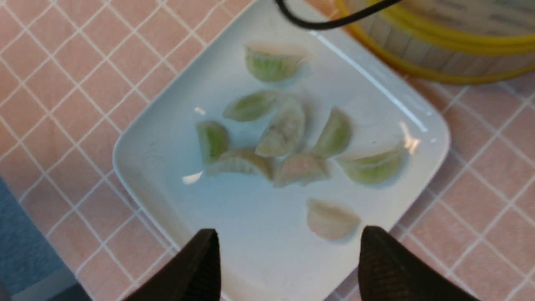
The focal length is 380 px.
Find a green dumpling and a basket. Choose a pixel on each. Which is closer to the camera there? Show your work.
Green dumpling: pixel (212, 134), depth ~ 35.5 cm
Basket: pixel (459, 42), depth ~ 29.1 cm
Depths: 29.1 < 35.5
Closer to the camera: basket
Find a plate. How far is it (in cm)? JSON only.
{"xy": [285, 266], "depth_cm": 32.7}
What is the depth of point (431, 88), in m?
0.35
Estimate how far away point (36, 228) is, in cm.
41.0
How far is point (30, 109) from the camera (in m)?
0.40
